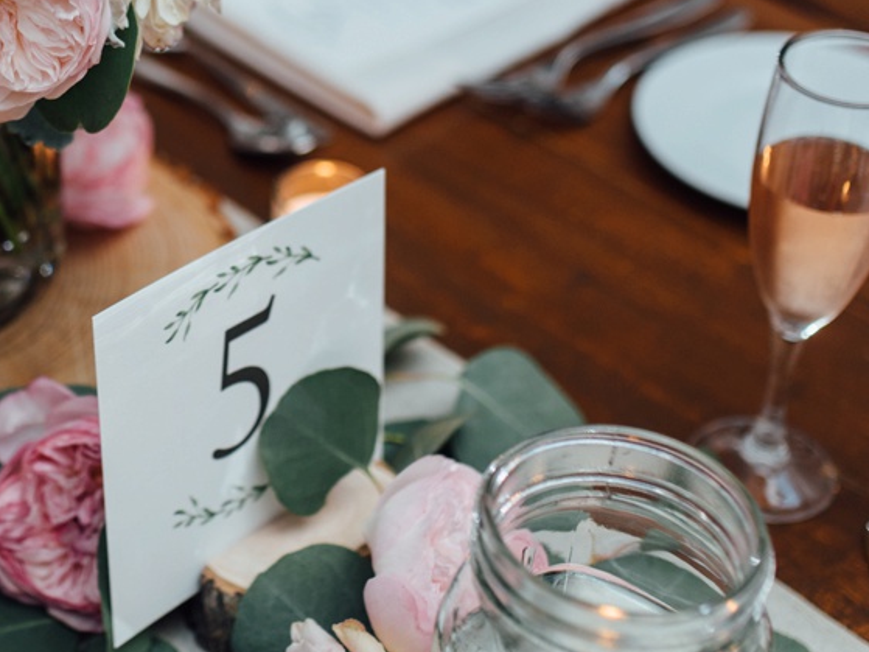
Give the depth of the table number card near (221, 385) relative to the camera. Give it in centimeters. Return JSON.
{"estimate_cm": 92.0}
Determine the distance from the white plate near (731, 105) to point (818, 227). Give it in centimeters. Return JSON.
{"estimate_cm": 23.5}
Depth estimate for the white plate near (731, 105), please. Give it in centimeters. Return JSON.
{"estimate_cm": 118.4}
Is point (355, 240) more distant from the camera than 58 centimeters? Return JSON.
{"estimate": true}
